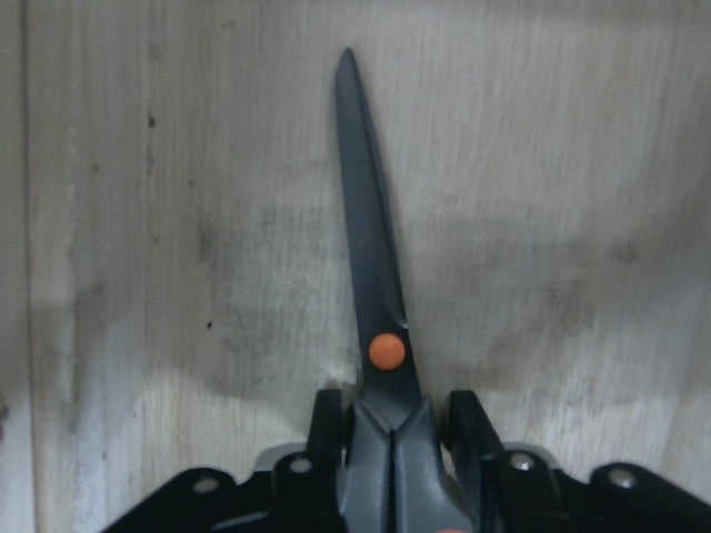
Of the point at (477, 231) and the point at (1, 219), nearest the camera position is the point at (1, 219).
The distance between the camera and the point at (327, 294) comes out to 14.5 cm.
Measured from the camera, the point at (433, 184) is 13.9 cm away.
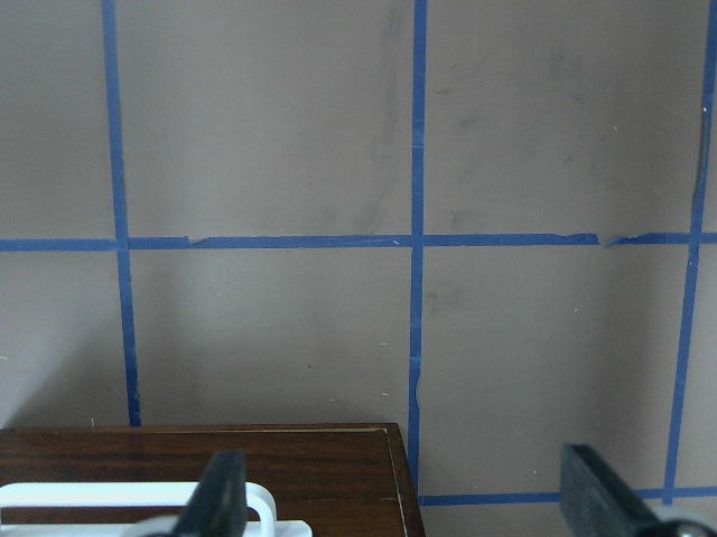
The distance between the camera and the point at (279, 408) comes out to 45.5 cm.
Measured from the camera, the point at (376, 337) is 44.8 cm away.
